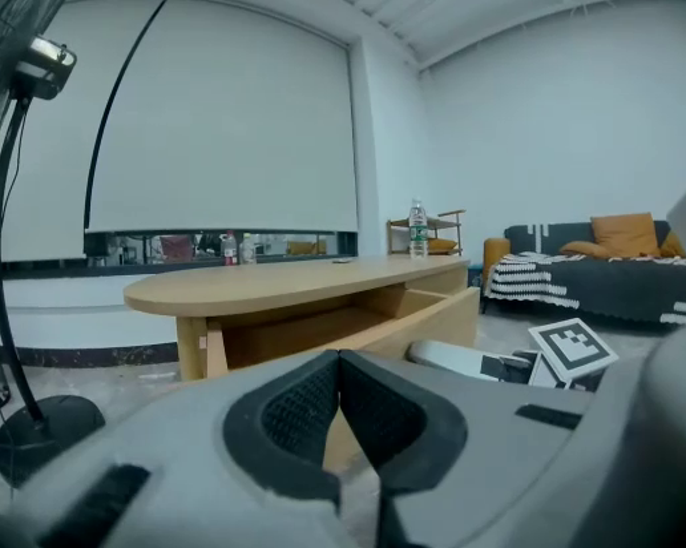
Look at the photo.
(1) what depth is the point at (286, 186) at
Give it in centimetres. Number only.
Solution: 118.6
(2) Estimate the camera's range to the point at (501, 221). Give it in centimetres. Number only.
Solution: 159.0
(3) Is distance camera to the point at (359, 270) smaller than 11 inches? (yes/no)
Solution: No
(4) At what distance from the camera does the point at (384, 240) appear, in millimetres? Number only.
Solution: 1470
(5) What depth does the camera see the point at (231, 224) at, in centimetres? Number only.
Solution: 101.5
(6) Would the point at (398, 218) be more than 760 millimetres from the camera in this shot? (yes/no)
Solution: Yes
